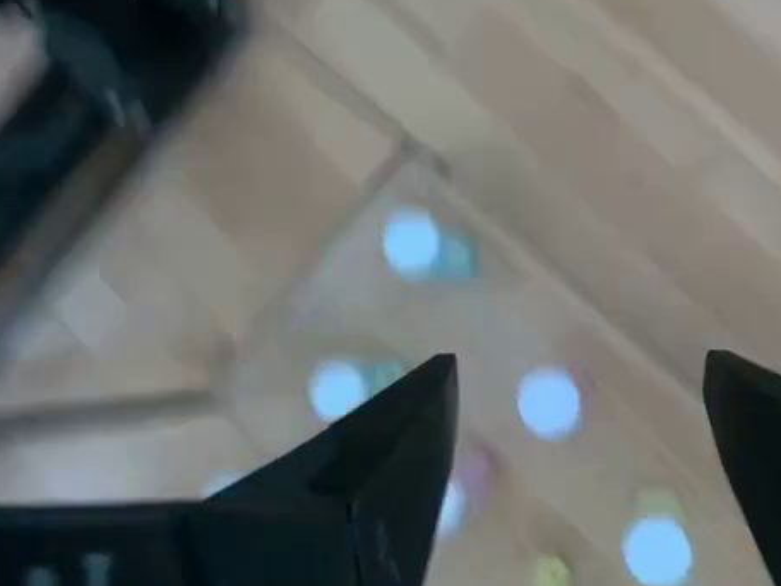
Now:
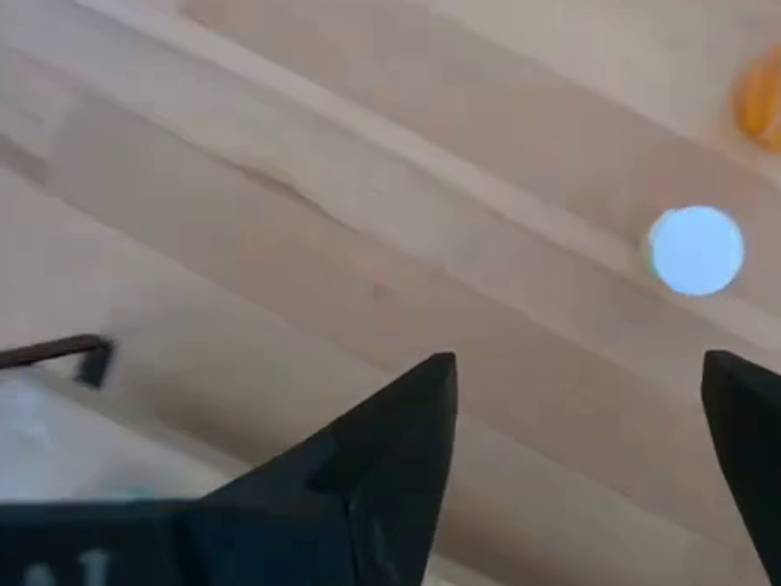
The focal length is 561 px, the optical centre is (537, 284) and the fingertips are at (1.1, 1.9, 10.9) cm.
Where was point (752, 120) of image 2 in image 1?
out of view
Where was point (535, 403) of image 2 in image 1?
[717, 283]
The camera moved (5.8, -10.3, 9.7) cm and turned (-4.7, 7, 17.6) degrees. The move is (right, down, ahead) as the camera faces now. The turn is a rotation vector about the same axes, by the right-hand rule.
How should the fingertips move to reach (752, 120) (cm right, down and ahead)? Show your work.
In image 1: out of view, so can't triangulate
Depth by eye ≈ 21.3 cm
Right of the camera ≈ 8.3 cm
Down from the camera ≈ -6.3 cm
Offset = (right, down, depth) - fingertips = (8.3, -6.3, 21.3) - (1.1, 1.9, 10.9) = (7.2, -8.2, 10.4) cm
If I closed now, would that point be between the fingertips? no
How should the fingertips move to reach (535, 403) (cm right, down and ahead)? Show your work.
In image 1: (717, 283)
Lens distortion: small
Without the rotation = (717, 283) rotated by (4.7, -7, -17.6) degrees = (631, 195)
Parallax in y = 195 - 403 = -208 px
Pixels from centre = 195 - 284 = -89 px
Depth = (focal length × move down - pixels from centre × move ahead) / parallax = (561 × (-10.3) - (-89) × 9.7) / (-208) = (-5778.3 - (-863.3)) / (-208) = -4915 / (-208) = 23.6 cm
Right of the camera = (x - centre x) × depth / focal length = (535 - 537) × 23.6 / 561 = -0.1 cm
Down from the camera = (y - centre y) × depth / focal length = (403 - 284) × 23.6 / 561 = 5.0 cm
Offset = (right, down, depth) - fingertips = (-0.1, 5.0, 23.6) - (1.1, 1.9, 10.9) = (-1.2, 3.1, 12.7) cm
If I closed now, would that point be between the fingertips? no
